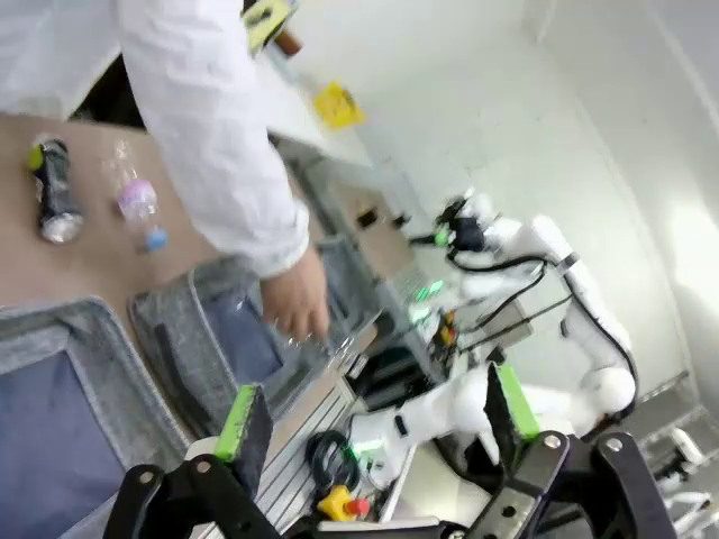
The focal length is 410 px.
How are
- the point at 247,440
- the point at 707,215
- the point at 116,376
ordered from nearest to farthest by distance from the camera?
the point at 247,440 < the point at 116,376 < the point at 707,215

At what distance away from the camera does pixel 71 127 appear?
1.579 feet

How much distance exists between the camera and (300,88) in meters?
1.873

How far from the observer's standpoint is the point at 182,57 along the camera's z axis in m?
0.270

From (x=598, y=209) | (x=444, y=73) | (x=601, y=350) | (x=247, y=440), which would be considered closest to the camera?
(x=247, y=440)

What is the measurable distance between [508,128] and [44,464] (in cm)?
327.3

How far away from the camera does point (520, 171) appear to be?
289.4 centimetres

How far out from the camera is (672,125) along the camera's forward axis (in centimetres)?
166.5

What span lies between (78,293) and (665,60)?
240.4 centimetres

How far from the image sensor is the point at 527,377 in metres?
2.954

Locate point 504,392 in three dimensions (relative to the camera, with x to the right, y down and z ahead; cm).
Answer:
(4.7, 3.8, 12.3)

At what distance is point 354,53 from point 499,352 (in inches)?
91.90

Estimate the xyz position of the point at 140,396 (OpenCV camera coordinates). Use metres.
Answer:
(-0.223, 0.124, 0.361)

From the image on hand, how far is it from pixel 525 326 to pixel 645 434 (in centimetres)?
132.4

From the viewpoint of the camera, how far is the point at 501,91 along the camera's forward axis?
286.4 cm

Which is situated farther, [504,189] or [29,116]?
[504,189]

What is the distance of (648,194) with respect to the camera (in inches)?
90.60

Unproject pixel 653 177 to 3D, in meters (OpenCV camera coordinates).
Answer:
(1.937, -0.645, 2.143)

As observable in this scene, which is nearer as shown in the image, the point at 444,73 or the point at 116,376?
the point at 116,376

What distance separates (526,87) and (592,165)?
80.2cm

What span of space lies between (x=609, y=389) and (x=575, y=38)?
2474 millimetres

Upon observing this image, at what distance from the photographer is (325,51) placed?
7.645 feet

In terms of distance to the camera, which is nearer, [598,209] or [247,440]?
[247,440]
